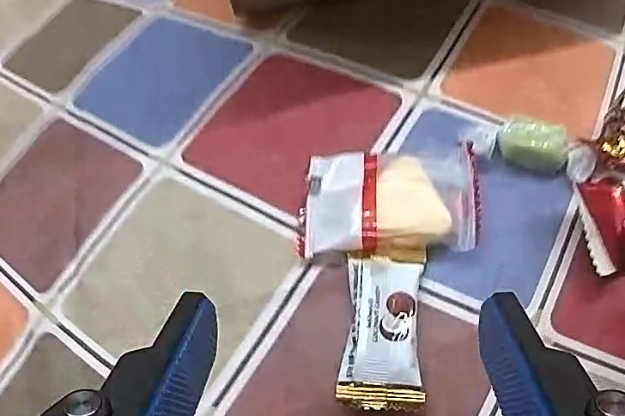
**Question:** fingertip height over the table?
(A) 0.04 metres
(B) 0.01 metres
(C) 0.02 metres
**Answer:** A

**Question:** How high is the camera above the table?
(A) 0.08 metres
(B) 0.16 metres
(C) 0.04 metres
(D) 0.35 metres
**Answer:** B

